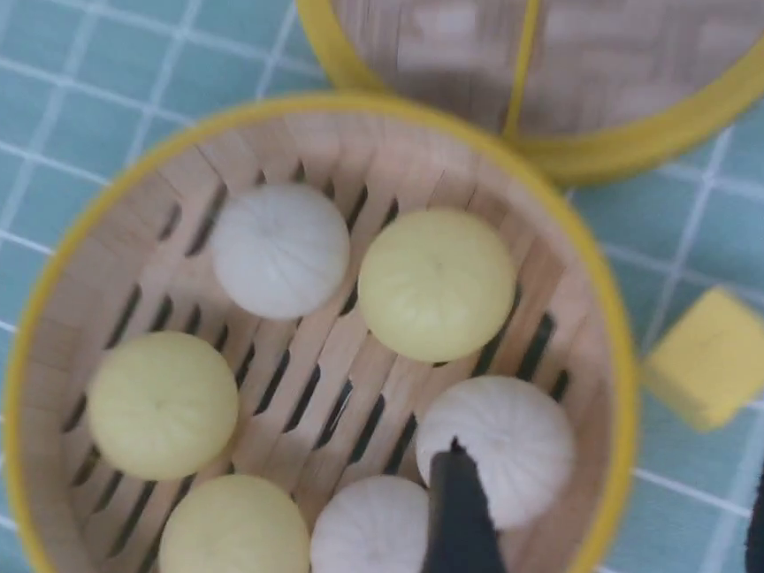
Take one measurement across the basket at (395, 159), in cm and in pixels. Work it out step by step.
True size ≈ 21.8 cm
Edges: (11, 359), (633, 356)
Size in pixels = sqrt((633 - 11)^2 + (359 - 356)^2) = 622 px
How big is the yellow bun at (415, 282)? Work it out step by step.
True size ≈ 5.5 cm
Edges: (359, 276), (514, 294)
Size in pixels = sqrt((514 - 359)^2 + (294 - 276)^2) = 156 px
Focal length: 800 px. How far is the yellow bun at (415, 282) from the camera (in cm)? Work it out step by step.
Distance = focal length * true size / size in pixels = 800 * 5.5 / 156 = 28.2 cm
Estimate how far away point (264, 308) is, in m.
0.299
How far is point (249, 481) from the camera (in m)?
0.292
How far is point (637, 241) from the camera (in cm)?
32.3
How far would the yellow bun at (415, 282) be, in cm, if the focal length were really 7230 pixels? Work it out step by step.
Distance = focal length * true size / size in pixels = 7230 * 5.5 / 156 = 254.9 cm
